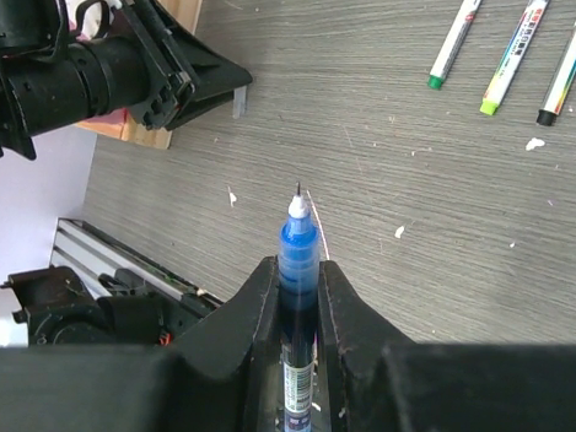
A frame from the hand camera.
Q1. What depth does the camera see the slim blue-tipped pen @ (299, 233) at? Report lengths in metres. Reply in plain English.
A1. The slim blue-tipped pen @ (299, 233) sits about 0.107 m away.

Q2. Tell me how far into the scene point (556, 233) sits, measured from the camera. Report lengths in metres. Reply in plain English.
A2. It's 0.273 m away.

Q3. What is the distance between the slim blue-tipped pen @ (299, 233) and point (321, 291), measured point to point? Report lengths in metres. Reply in plain English.
A3. Around 0.016 m.

Q4. Seen from the camera, which is farther off, point (511, 120) or point (214, 68)? Reply in plain English.
A4. I'd go with point (214, 68).

Q5. Determine whether point (367, 46) is positioned at a distance of less than 0.6 m from the camera. True or false?
A5. True

